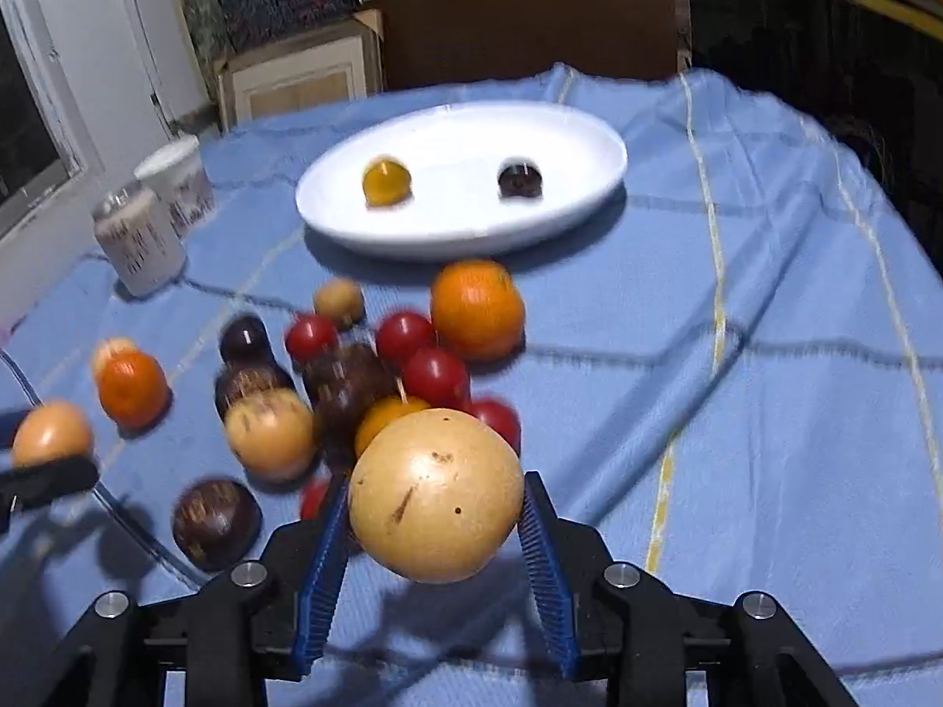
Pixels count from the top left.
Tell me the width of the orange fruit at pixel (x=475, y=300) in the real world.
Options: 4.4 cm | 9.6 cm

4.4 cm

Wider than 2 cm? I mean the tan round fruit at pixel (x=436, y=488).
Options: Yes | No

Yes

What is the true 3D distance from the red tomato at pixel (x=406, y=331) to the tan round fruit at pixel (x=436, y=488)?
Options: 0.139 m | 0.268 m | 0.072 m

0.139 m

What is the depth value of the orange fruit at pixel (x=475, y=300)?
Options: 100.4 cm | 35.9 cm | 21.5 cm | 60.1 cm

21.5 cm

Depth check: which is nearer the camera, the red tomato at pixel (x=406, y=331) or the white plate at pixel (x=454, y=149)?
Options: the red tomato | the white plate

the red tomato

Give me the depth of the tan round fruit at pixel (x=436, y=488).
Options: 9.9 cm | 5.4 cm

9.9 cm

